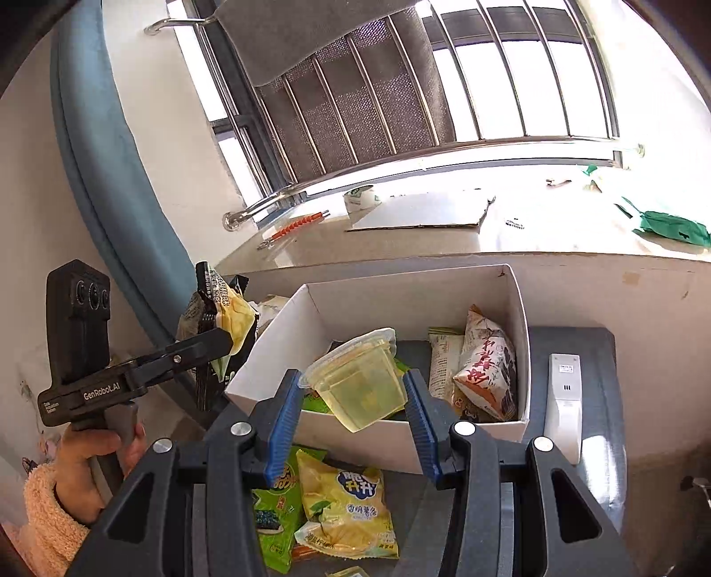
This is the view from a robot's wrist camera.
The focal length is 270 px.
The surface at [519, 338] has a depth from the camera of 21.6 cm.
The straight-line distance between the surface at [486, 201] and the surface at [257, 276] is 48.6 cm.
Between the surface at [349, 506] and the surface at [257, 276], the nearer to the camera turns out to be the surface at [349, 506].
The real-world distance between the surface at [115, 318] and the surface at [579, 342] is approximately 124.9 cm.
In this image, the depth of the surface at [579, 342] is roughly 27.8 cm.
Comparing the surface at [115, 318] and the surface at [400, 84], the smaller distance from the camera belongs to the surface at [400, 84].
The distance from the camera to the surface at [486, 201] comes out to 43.9 cm.
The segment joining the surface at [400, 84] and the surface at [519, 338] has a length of 69.9 cm.
